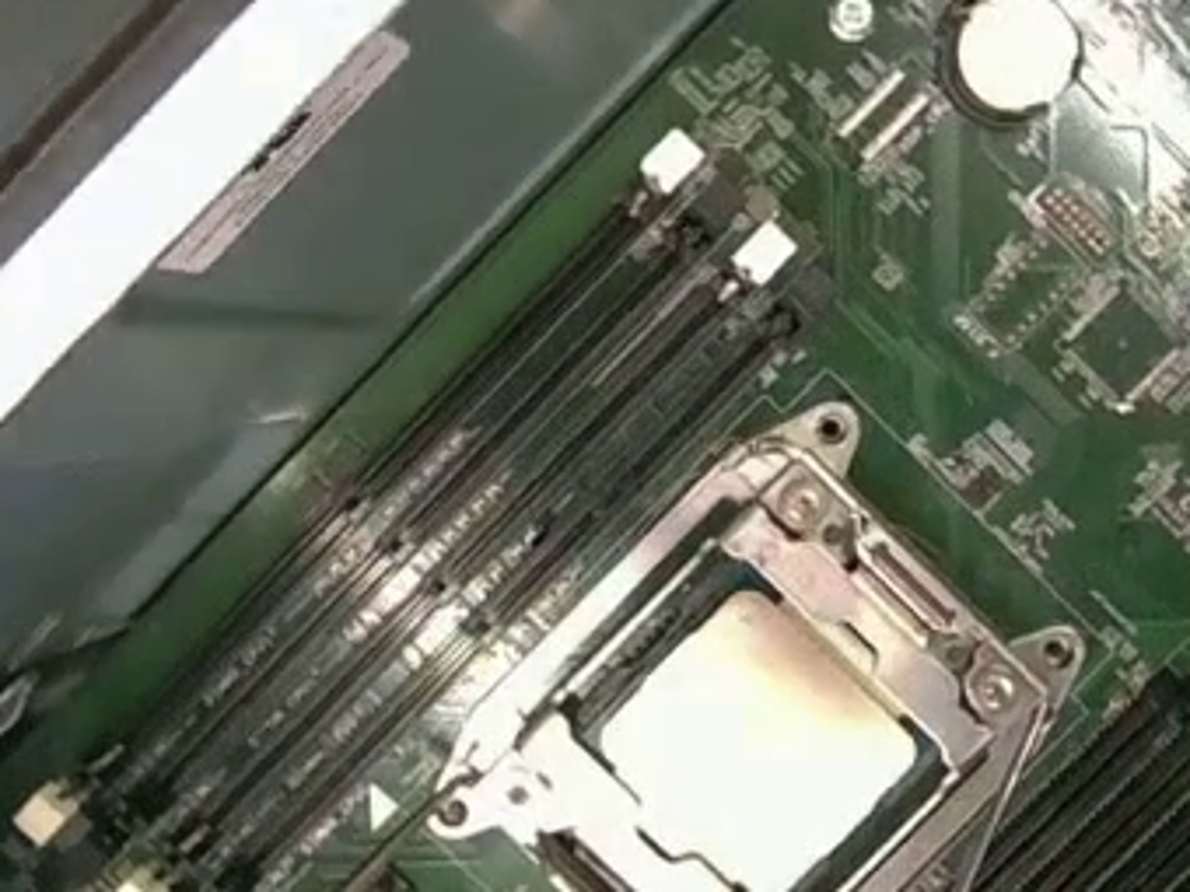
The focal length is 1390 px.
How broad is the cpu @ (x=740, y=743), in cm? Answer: The real-world width of the cpu @ (x=740, y=743) is close to 4.4 centimetres.
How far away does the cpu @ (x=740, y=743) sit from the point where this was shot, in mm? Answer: The distance from the camera to the cpu @ (x=740, y=743) is 237 millimetres.
